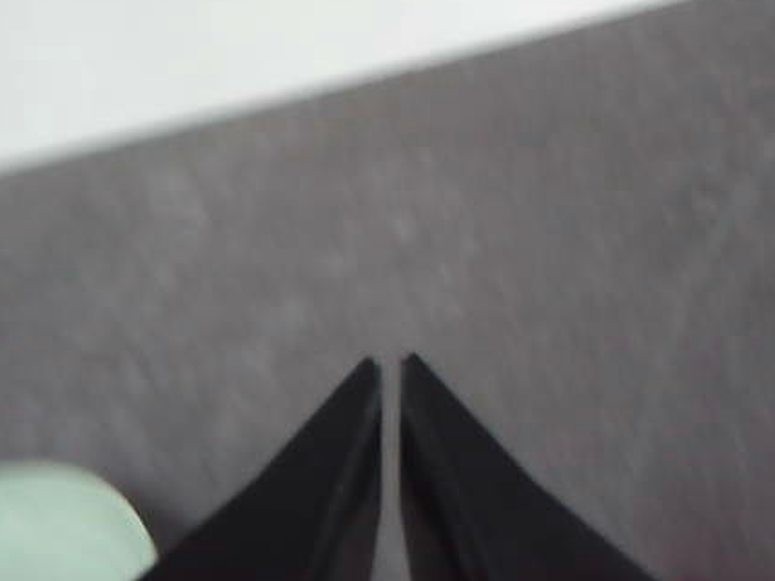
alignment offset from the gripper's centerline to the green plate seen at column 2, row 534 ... left by 161 millimeters and down by 187 millimeters
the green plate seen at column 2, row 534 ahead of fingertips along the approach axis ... 164 millimeters
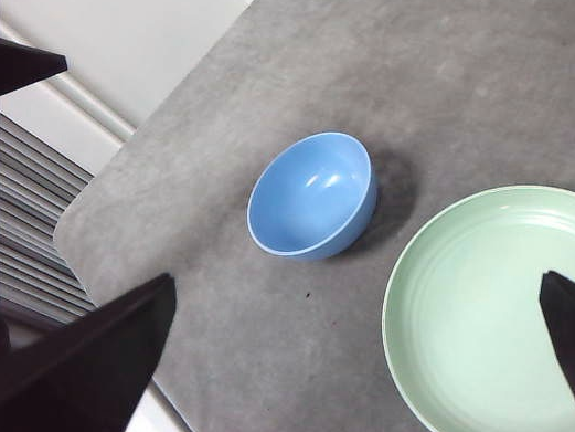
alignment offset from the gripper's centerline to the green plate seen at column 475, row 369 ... right by 84 millimeters and down by 194 millimeters
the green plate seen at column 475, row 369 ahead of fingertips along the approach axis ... 179 millimeters
